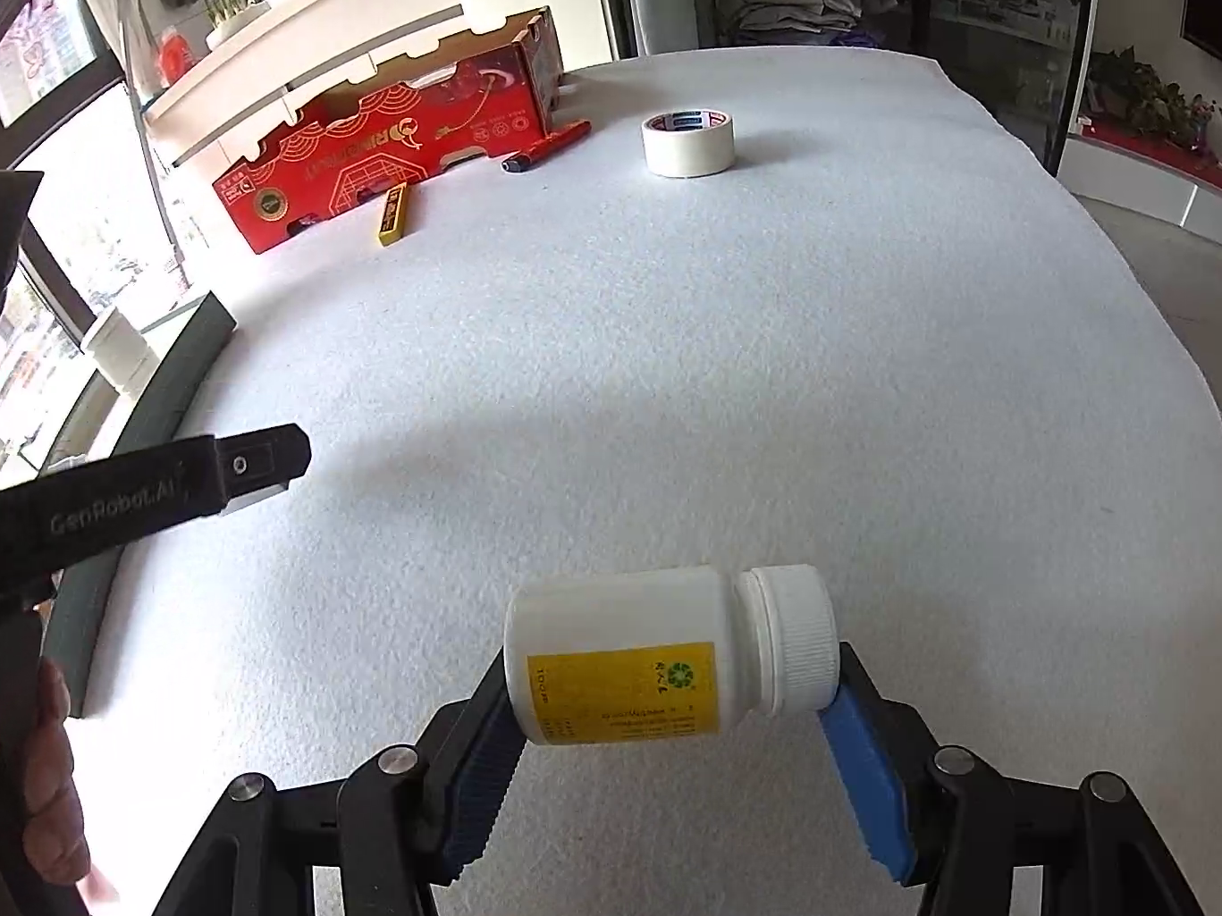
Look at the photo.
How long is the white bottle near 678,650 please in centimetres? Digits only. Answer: 6.1
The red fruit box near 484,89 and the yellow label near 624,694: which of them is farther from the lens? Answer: red fruit box
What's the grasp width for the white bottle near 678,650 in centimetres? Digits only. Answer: 3.1
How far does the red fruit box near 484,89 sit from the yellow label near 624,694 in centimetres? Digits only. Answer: 40.3
